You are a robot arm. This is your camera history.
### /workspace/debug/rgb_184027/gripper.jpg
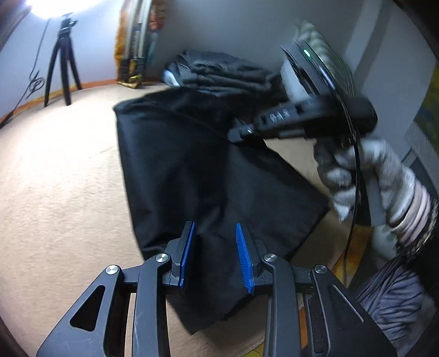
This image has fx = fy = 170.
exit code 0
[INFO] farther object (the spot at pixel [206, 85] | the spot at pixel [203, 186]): The spot at pixel [206, 85].
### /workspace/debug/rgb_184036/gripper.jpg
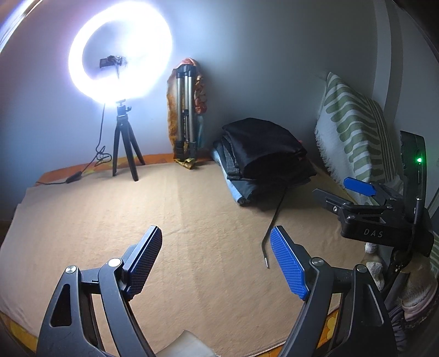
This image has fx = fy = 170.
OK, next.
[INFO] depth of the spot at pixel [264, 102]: 54 cm.
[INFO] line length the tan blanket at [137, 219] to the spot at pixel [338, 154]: 70 cm.
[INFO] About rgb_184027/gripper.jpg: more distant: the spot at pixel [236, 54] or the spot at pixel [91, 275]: The spot at pixel [236, 54].
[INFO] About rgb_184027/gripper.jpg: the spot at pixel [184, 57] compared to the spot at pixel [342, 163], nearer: The spot at pixel [342, 163].
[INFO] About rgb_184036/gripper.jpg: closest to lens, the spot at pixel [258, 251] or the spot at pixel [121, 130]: The spot at pixel [258, 251].
